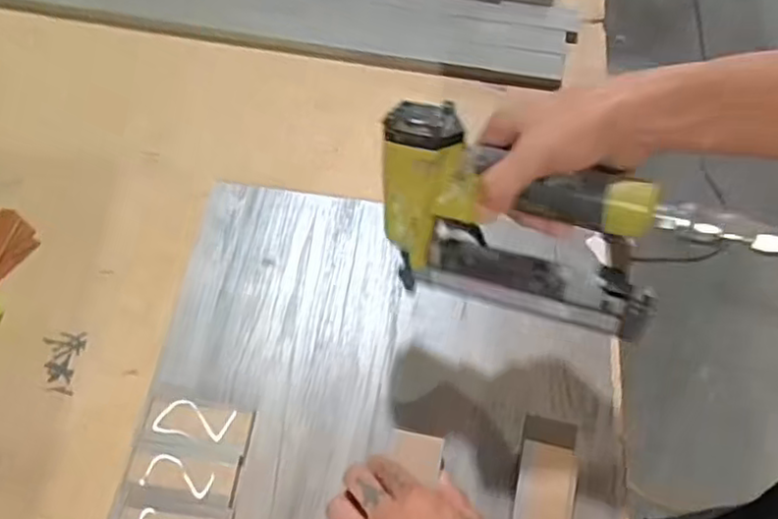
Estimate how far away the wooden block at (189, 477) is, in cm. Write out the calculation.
Endpoints: (127, 472), (236, 486)
Real size ≈ 8.1 cm
Size in pixels = √((236 − 127)² + (486 − 472)²) = 110 px
Focal length ≈ 680 px
Depth = focal length × real size / size in pixels = 680 × 8.1 / 110 = 50.1 cm
